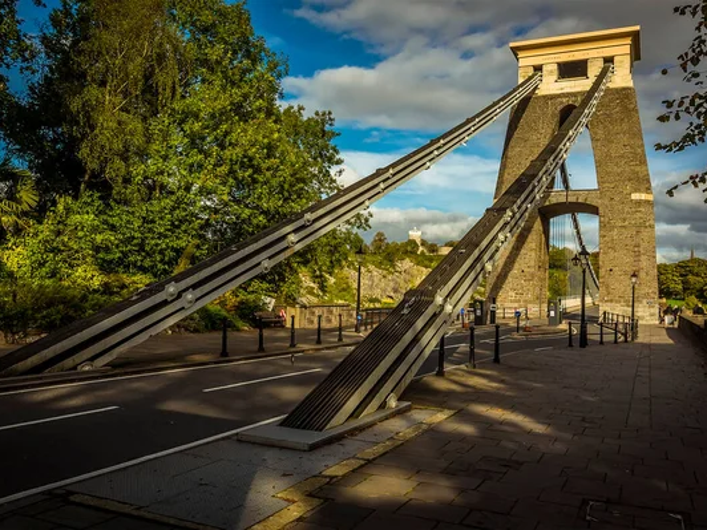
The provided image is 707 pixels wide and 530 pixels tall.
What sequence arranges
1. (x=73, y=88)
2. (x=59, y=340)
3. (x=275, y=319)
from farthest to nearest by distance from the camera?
(x=275, y=319)
(x=73, y=88)
(x=59, y=340)

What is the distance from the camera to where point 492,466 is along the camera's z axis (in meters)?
5.68

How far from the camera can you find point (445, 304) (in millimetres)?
10646

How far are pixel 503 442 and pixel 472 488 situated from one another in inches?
73.6

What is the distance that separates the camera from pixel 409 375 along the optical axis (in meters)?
8.97

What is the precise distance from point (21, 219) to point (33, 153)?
11.6ft

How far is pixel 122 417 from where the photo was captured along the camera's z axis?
7.62 meters

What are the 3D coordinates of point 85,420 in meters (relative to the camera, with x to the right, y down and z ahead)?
(-3.39, 1.97, 7.37)

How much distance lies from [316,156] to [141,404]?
22467 mm

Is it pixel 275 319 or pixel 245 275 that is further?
pixel 275 319

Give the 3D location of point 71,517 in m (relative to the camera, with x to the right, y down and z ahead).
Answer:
(-1.99, 1.78, 4.11)

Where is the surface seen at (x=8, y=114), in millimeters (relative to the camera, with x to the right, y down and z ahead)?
(-11775, -5127, 19841)

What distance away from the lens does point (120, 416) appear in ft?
25.2

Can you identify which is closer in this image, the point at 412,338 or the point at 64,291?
the point at 412,338

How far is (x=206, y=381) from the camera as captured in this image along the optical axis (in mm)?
10884

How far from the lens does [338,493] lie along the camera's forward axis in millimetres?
4756

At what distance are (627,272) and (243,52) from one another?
102 ft

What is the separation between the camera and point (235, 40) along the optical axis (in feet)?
87.2

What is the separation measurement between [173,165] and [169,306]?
10603 millimetres

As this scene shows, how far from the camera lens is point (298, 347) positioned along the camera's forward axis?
17.7 meters

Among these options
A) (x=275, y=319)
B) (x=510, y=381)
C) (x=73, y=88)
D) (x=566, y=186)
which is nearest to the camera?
(x=510, y=381)

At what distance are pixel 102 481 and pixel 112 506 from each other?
653 millimetres
